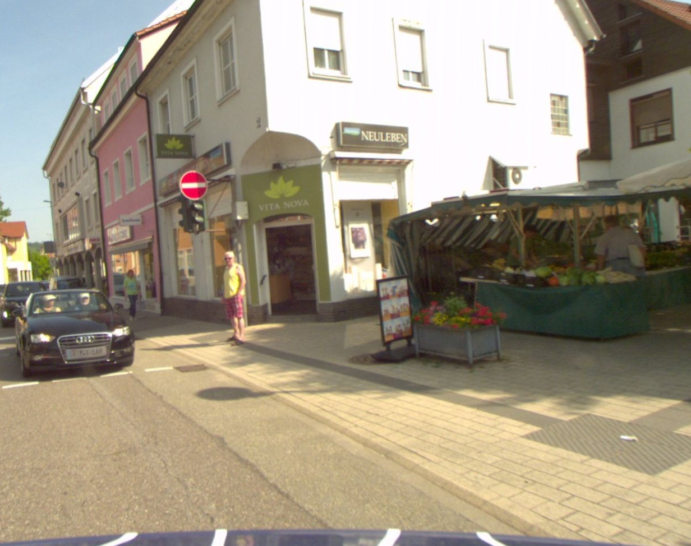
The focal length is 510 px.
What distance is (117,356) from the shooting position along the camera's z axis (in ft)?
23.5

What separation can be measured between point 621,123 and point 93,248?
2334 centimetres

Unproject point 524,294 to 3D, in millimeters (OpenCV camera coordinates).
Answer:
(2557, 321, 8702)

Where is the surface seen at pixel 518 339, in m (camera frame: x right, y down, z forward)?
(2.59, 1.08, 9.12)

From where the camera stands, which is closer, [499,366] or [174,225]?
[499,366]

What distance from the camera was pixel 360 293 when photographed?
12.2 m

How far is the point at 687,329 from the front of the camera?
9689mm

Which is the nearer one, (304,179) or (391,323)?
(391,323)

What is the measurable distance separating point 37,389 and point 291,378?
3.85 meters

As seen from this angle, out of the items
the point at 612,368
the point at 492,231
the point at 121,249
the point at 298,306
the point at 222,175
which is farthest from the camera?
the point at 121,249

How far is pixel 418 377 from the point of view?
7125 millimetres

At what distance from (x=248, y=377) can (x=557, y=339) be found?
455 cm

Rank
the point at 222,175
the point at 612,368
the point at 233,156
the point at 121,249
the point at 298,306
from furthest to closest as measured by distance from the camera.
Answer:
1. the point at 121,249
2. the point at 298,306
3. the point at 222,175
4. the point at 233,156
5. the point at 612,368

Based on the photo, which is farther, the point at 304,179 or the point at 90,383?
the point at 304,179

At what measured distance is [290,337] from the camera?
1044cm

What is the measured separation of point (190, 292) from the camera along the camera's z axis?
14.8 m

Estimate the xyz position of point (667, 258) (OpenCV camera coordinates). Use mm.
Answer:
(6567, -318, 12978)

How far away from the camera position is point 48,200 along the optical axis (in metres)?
37.7

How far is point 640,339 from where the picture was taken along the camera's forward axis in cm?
837

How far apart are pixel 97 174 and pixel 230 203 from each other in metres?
14.1

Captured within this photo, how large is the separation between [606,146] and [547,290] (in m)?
14.1

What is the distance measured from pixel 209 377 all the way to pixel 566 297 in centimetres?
537

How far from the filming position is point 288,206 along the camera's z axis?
1104 cm
